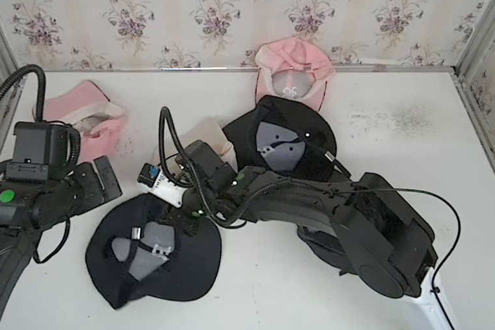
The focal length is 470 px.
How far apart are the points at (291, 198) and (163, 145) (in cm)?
27.4
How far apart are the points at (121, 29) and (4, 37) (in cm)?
29.0
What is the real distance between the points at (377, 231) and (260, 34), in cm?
75.1
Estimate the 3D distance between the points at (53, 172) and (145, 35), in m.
0.672
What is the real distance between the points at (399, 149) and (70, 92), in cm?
80.7
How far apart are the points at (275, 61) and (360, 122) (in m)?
0.262
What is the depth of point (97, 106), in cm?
111.5
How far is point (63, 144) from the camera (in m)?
0.600
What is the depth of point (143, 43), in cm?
122.2
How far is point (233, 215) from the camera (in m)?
0.709
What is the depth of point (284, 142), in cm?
108.3
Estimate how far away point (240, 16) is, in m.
1.177
